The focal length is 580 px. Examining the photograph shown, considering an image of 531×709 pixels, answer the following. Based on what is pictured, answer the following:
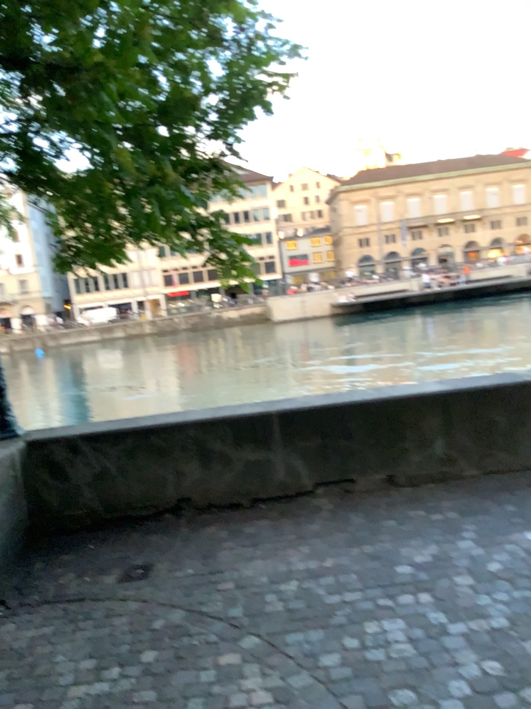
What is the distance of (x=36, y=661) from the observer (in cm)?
281

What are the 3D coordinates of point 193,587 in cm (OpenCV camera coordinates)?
(-41, 138, 335)

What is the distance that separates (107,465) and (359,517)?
193cm

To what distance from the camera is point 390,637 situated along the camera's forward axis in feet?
8.46

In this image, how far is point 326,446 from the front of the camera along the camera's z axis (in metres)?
4.41

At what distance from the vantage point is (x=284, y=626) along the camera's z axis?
2.80m

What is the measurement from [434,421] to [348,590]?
67.4 inches

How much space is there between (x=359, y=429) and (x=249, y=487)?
37.6 inches

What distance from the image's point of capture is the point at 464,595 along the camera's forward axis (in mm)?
2826

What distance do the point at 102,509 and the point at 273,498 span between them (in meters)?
1.34

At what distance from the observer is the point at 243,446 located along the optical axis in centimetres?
444

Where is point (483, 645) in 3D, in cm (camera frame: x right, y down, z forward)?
(91, 124, 243)

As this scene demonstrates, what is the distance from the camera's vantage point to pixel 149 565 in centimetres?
376

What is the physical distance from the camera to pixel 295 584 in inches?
126

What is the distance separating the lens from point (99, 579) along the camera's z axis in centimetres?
367

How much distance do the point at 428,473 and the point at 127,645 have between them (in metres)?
2.52

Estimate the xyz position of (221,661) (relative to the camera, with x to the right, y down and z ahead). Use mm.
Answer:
(-191, 1394, 2588)
